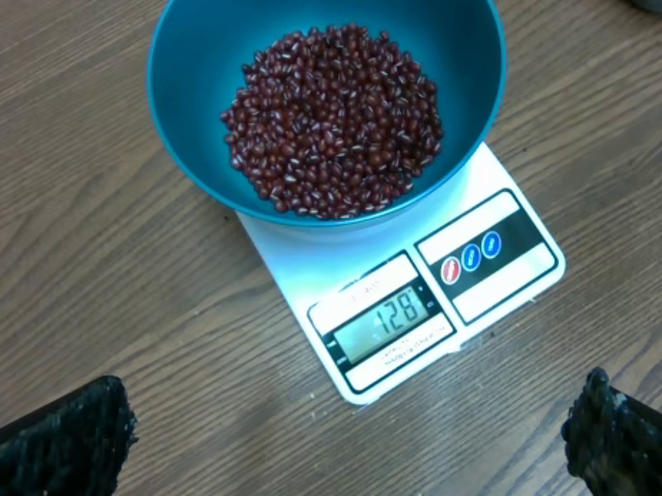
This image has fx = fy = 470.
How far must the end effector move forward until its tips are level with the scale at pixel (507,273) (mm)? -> 164mm
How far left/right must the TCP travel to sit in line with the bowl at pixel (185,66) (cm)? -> 8.9cm to the left
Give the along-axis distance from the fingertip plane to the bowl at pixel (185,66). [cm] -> 18.4cm
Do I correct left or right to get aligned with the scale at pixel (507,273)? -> right
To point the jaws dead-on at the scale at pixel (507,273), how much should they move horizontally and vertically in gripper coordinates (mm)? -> 87mm to the right and 64mm down
